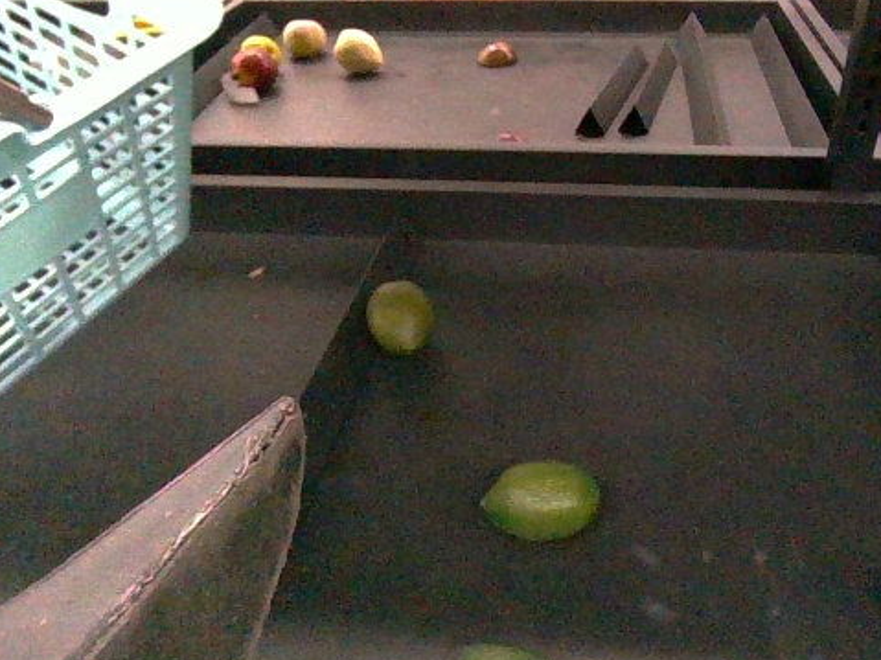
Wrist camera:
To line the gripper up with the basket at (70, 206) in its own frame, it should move 0.268 m to the left and 0.102 m down.
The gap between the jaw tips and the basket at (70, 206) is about 0.404 m.
